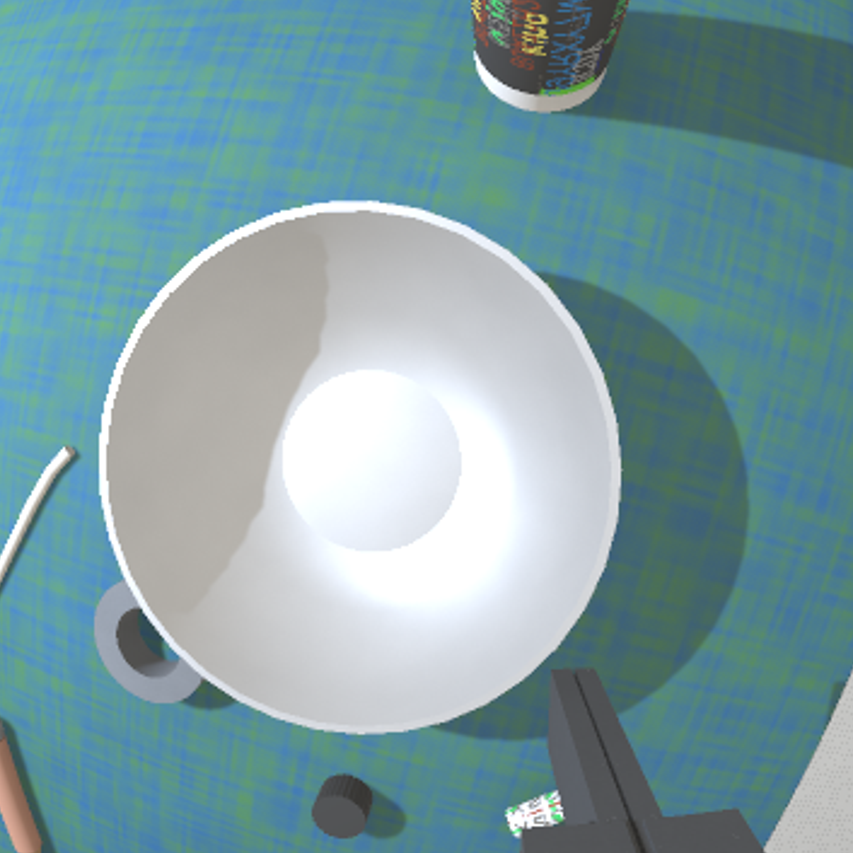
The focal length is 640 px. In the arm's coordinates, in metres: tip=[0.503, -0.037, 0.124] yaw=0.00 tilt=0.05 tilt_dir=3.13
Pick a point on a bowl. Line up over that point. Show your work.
Bowl: pixel (361, 467)
Where the gripper would land: (548, 609)
Gap right in the image ≈ -0.067 m
Gap up in the image ≈ 0.041 m
Image right, in the arm's axes = (cos(yaw), sin(yaw)) = (cos(0.00), sin(0.00)) = (1.000, 0.000)
Image up, in the arm's axes = (-sin(yaw), cos(yaw)) = (0.000, 1.000)
Move = gap right * image right + gap up * image up = -0.067 * (1.000, 0.000) + 0.041 * (0.000, 1.000) = (-0.067, 0.041) m
Goal = tip + move = (0.503, -0.037) + (-0.067, 0.041) = (0.436, 0.004) m
Length of the move = sqrt((-0.067)^2 + 0.041^2) = 0.079 m
Already lined up (within 0.02 m)? 0.079 >= 0.02, so no
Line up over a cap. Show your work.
Cap: pixel (341, 805)
Where the gripper would land: (548, 609)
Gap right in the image ≈ -0.082 m
Gap up in the image ≈ -0.101 m
Image right, in the arm's axes = (cos(yaw), sin(yaw)) = (cos(0.00), sin(0.00)) = (1.000, 0.000)
Image up, in the arm's axes = (-sin(yaw), cos(yaw)) = (0.000, 1.000)
Move = gap right * image right + gap up * image up = -0.082 * (1.000, 0.000) + (-0.101) * (0.000, 1.000) = (-0.082, -0.101) m
Goal = tip + move = (0.503, -0.037) + (-0.082, -0.101) = (0.421, -0.138) m
Length of the move = sqrt((-0.082)^2 + (-0.101)^2) = 0.130 m
Already lined up (within 0.02 m)? 0.130 >= 0.02, so no
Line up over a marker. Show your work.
Marker: pixel (8, 788)
Where the gripper would land: (548, 609)
Gap right in the image ≈ -0.284 m
Gap up in the image ≈ -0.129 m
Image right, in the arm's axes = (cos(yaw), sin(yaw)) = (cos(0.00), sin(0.00)) = (1.000, 0.000)
Image up, in the arm's axes = (-sin(yaw), cos(yaw)) = (0.000, 1.000)
Move = gap right * image right + gap up * image up = -0.284 * (1.000, 0.000) + (-0.129) * (0.000, 1.000) = (-0.284, -0.129) m
Goal = tip + move = (0.503, -0.037) + (-0.284, -0.129) = (0.219, -0.166) m
Length of the move = sqrt((-0.284)^2 + (-0.129)^2) = 0.312 m
Already lined up (within 0.02 m)? 0.312 >= 0.02, so no
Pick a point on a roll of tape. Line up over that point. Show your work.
Roll of tape: pixel (134, 651)
Where the gripper would land: (548, 609)
Gap right in the image ≈ -0.175 m
Gap up in the image ≈ -0.036 m
Image right, in the arm's axes = (cos(yaw), sin(yaw)) = (cos(0.00), sin(0.00)) = (1.000, 0.000)
Image up, in the arm's axes = (-sin(yaw), cos(yaw)) = (0.000, 1.000)
Move = gap right * image right + gap up * image up = -0.175 * (1.000, 0.000) + (-0.036) * (0.000, 1.000) = (-0.175, -0.036) m
Goal = tip + move = (0.503, -0.037) + (-0.175, -0.036) = (0.328, -0.073) m
Length of the move = sqrt((-0.175)^2 + (-0.036)^2) = 0.179 m
Already lined up (within 0.02 m)? 0.179 >= 0.02, so no
